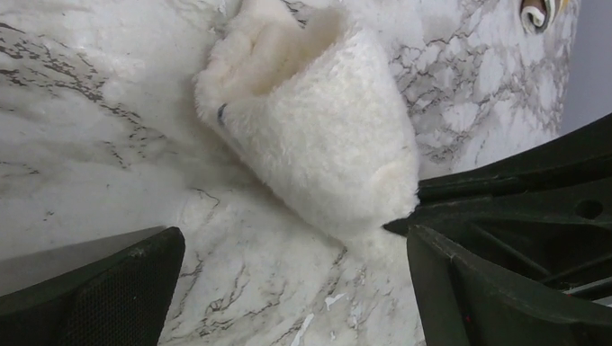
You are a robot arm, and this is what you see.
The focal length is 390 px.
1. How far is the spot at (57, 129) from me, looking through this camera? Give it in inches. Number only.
4.6
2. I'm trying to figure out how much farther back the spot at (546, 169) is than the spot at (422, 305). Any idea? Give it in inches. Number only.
1.3
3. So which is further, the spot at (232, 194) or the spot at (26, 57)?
spot at (232, 194)
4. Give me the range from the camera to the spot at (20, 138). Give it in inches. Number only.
4.4
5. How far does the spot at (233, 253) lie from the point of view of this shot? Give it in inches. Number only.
6.8
